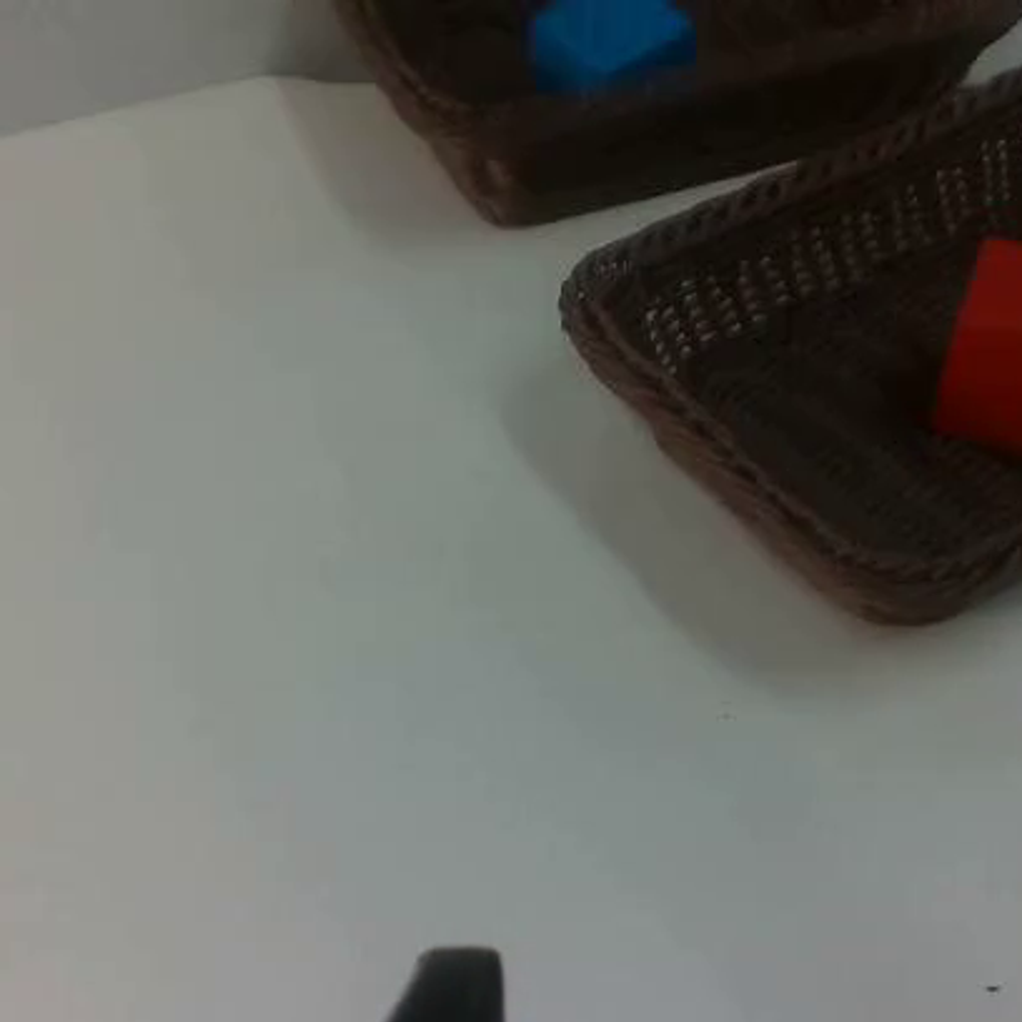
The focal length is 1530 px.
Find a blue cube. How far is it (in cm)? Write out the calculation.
Pixel: (589, 43)
Edges: (529, 45), (695, 45)
Size in pixels = 695 − 529 = 166 px
Real size ≈ 6.8 cm
Distance = focal length × real size ÷ size in pixels = 1530 × 6.8 ÷ 166 = 62.7 cm
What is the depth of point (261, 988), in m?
0.432
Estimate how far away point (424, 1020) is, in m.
0.102
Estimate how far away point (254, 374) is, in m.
0.604
